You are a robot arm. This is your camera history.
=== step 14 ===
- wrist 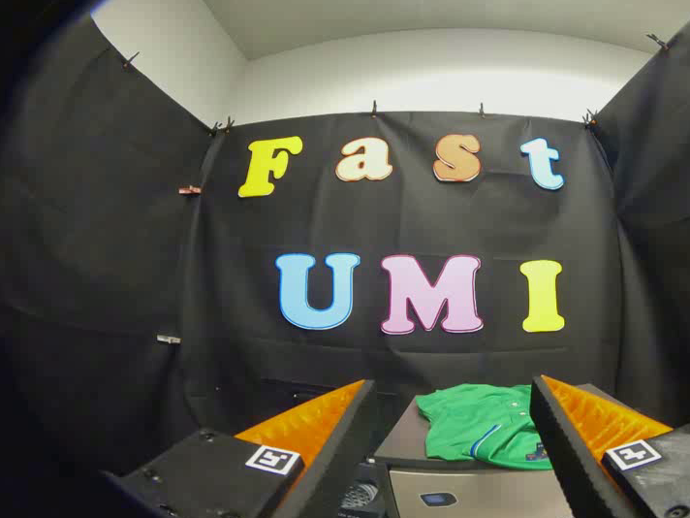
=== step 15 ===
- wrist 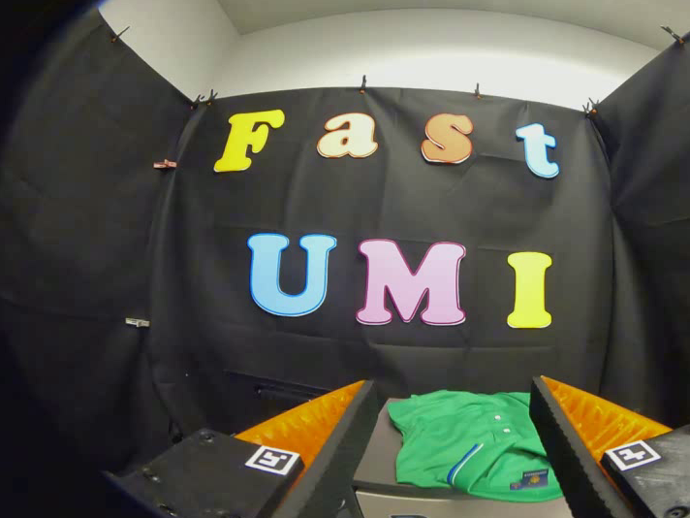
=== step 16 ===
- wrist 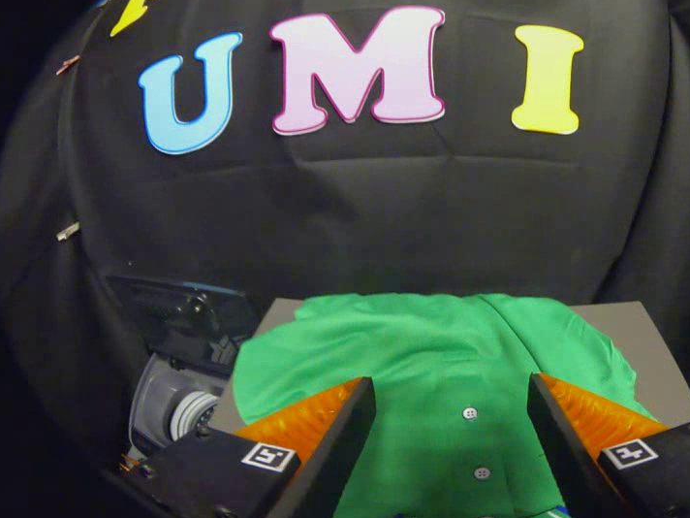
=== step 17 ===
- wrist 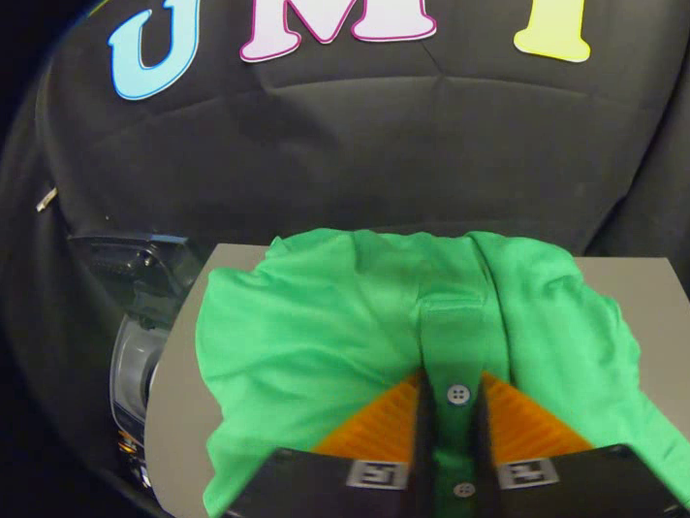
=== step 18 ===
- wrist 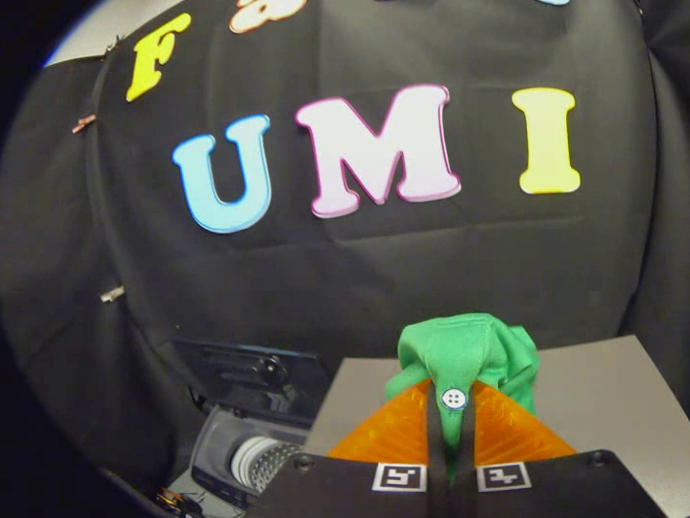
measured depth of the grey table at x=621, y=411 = 18.1 cm
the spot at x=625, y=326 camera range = 68.5 cm
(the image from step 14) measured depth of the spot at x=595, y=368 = 80.8 cm
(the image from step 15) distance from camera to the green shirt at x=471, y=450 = 32.6 cm
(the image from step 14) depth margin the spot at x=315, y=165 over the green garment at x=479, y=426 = 98.4 cm
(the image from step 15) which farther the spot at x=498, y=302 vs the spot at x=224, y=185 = the spot at x=224, y=185
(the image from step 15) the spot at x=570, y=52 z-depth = 120.3 cm
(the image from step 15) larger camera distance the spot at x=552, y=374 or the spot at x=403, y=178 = the spot at x=403, y=178
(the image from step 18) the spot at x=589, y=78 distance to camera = 48.4 cm
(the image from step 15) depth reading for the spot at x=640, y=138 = 67.4 cm
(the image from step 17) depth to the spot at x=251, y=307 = 17.8 cm
